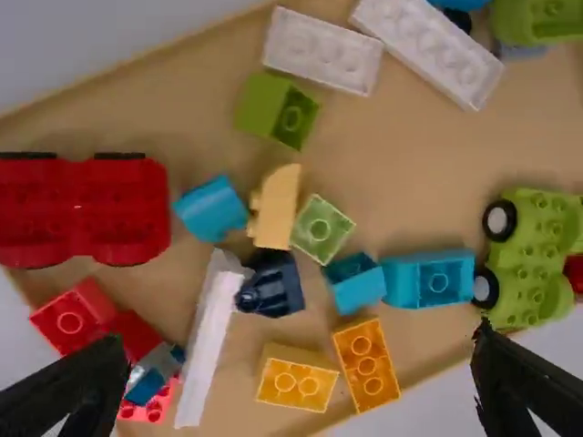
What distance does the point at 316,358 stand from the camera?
23.9 centimetres

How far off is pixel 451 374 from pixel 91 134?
30.0 centimetres

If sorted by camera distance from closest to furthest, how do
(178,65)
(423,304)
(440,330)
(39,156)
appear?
(39,156) → (178,65) → (423,304) → (440,330)

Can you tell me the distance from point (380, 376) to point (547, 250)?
139mm

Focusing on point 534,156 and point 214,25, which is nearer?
point 214,25

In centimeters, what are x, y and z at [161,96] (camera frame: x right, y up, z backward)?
(-8.0, 7.3, -20.5)

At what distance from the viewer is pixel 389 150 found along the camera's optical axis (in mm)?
230

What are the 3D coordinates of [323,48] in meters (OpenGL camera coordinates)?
(0.014, 0.098, -0.200)

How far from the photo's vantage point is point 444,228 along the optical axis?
0.806 feet

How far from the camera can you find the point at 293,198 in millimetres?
196

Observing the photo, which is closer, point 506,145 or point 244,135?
point 244,135

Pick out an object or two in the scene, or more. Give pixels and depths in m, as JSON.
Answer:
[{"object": "red car", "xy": [82, 211], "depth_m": 0.184}, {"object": "orange block", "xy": [366, 363], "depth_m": 0.236}, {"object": "yellow-orange block", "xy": [298, 378], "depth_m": 0.228}]

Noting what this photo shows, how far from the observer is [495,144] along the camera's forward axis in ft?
0.785

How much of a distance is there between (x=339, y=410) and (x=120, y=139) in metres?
0.236

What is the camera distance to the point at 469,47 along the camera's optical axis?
0.210m

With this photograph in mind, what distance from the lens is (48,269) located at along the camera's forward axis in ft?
0.701

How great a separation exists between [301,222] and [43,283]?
0.160 metres

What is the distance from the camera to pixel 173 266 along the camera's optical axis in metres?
0.225
